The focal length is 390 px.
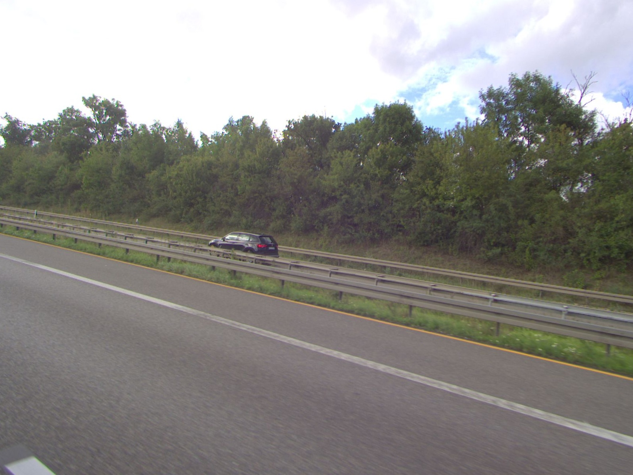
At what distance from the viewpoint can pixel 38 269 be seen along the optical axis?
988cm

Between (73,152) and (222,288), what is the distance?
7016 centimetres

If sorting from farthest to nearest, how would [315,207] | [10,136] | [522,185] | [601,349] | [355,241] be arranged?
[10,136] → [315,207] → [355,241] → [522,185] → [601,349]

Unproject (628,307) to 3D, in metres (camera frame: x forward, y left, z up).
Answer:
(18.12, -14.81, -3.20)

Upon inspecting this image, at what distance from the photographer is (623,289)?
728 inches

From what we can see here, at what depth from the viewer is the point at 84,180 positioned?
49.1 m

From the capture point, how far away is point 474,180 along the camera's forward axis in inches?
974

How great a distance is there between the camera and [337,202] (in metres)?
31.3

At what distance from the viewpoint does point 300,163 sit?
114ft

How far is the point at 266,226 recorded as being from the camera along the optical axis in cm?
3348

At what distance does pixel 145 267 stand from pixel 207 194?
2560 centimetres

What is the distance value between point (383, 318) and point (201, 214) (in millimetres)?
31256

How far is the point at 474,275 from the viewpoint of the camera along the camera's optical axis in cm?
2125

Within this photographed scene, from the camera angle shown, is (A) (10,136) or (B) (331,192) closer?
(B) (331,192)

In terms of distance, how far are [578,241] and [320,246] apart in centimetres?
1626

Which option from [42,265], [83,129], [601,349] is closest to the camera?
[601,349]

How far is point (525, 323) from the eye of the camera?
25.8 ft

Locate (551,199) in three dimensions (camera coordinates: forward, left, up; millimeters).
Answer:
(23132, -14062, 2200)

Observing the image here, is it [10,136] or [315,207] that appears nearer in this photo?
[315,207]

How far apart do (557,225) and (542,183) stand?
4.02 m

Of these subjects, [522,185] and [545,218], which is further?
[522,185]

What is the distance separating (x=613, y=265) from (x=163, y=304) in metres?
23.1

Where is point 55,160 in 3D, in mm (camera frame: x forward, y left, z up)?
(57490, 37630, 10721)
